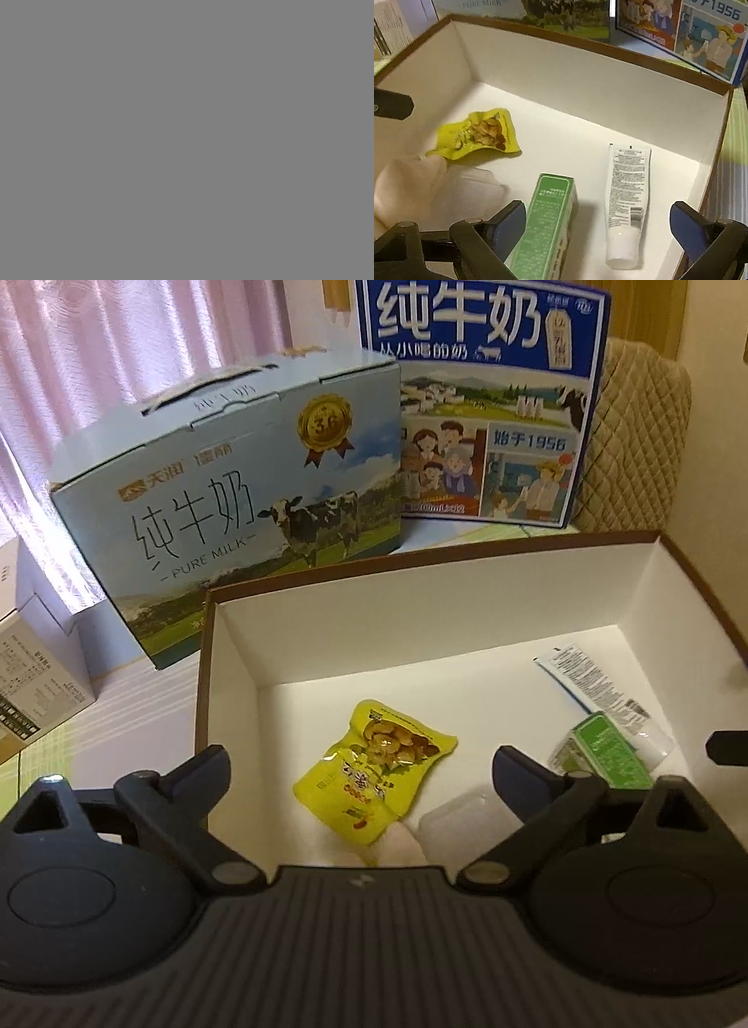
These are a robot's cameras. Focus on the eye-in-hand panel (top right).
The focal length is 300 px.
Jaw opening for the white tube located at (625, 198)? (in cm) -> 4.1 cm
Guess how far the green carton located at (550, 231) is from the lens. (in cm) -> 22.5 cm
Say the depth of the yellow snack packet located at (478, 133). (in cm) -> 33.8 cm
